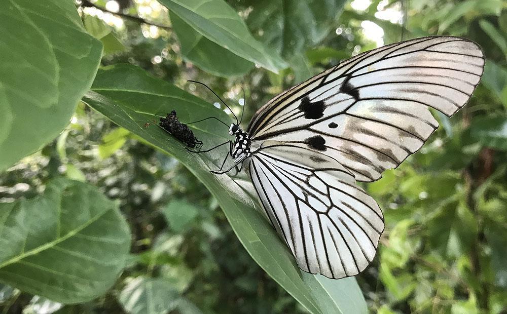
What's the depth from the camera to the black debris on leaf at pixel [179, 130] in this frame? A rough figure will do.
14 cm
